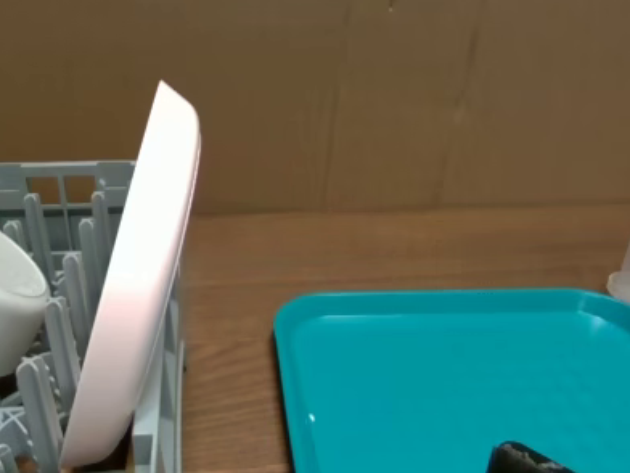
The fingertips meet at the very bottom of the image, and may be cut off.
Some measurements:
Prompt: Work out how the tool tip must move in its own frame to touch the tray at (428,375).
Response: Move 13.4 centimeters right, 15.2 centimeters down and 23.1 centimeters forward.

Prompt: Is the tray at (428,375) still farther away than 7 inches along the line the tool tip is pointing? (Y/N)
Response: Y

